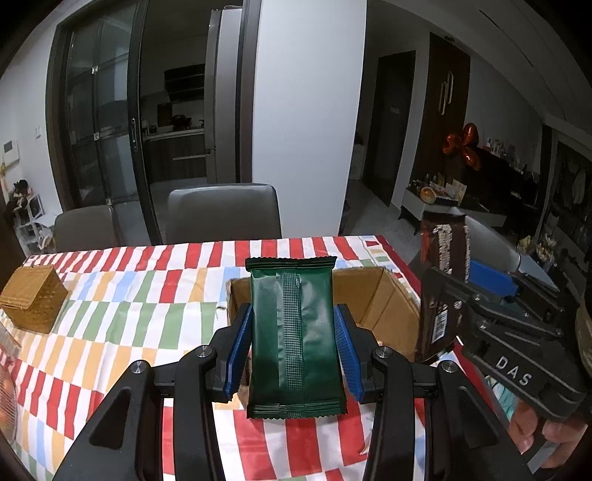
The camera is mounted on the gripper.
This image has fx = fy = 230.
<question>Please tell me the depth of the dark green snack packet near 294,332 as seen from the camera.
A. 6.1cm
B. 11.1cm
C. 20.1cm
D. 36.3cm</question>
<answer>B</answer>
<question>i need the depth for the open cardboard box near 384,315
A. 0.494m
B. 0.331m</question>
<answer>B</answer>
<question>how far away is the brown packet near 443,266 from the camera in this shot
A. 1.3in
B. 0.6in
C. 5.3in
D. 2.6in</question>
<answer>C</answer>
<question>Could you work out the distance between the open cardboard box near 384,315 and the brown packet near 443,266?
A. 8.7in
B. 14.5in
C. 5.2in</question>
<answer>A</answer>
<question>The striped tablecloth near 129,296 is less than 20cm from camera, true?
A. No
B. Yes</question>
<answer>A</answer>
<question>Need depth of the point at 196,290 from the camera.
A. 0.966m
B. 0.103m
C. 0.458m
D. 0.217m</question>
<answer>C</answer>
